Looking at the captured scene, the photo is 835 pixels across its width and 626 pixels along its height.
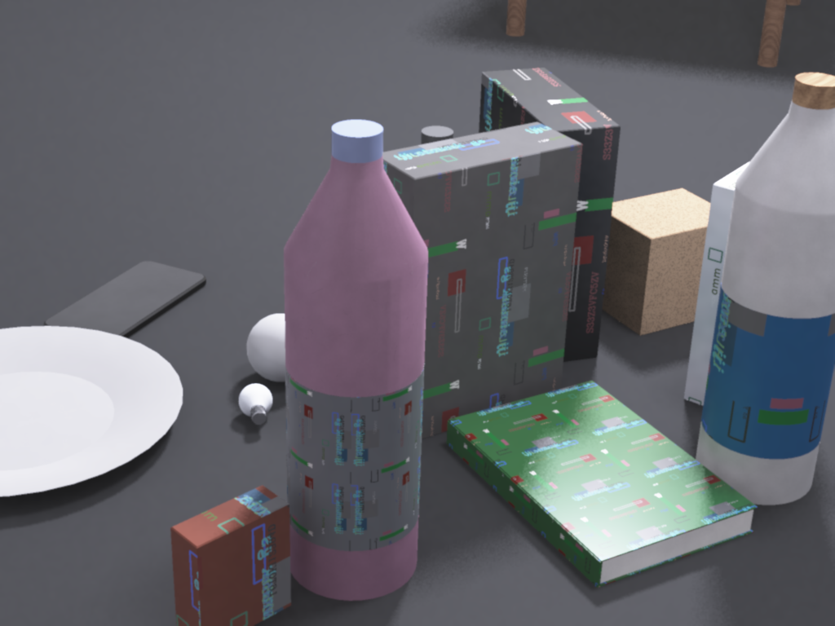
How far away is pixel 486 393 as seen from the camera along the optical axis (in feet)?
3.648

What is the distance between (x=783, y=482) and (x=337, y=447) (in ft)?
1.171

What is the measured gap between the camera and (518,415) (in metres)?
1.088

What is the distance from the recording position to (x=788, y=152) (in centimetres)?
92.8

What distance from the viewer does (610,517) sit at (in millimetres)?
970

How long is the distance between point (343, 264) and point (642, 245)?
48.5 centimetres

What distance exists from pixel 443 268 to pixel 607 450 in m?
0.185

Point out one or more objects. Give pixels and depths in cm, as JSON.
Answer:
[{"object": "book", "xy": [599, 481], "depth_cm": 100.9}, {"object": "bulb", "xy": [255, 403], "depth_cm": 109.7}]

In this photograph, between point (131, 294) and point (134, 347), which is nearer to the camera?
point (134, 347)

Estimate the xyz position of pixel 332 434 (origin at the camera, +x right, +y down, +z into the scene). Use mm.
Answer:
(-53, 75, 859)

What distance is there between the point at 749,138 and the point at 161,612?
1101 millimetres

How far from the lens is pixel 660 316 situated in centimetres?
126.3

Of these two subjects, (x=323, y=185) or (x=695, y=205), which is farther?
(x=695, y=205)

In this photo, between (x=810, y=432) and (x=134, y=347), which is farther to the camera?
(x=134, y=347)

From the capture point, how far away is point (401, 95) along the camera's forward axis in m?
1.850

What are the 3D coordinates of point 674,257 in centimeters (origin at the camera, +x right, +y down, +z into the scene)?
(22.9, -4.9, 124.0)

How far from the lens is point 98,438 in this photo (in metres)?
1.073

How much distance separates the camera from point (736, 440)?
1.013 meters
